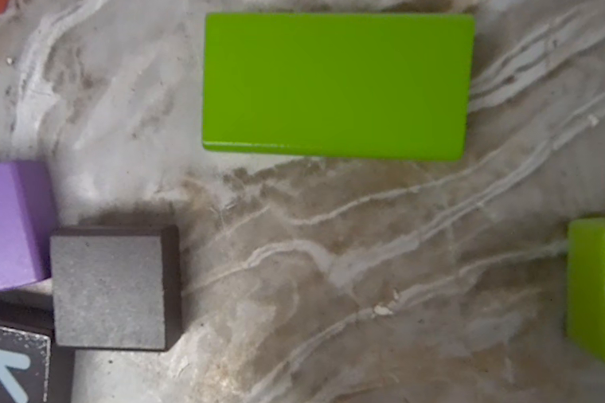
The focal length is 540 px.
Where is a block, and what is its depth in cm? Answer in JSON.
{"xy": [320, 84], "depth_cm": 11.9}
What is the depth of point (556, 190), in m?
0.13
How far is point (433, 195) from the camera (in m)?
0.13
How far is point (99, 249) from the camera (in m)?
0.13
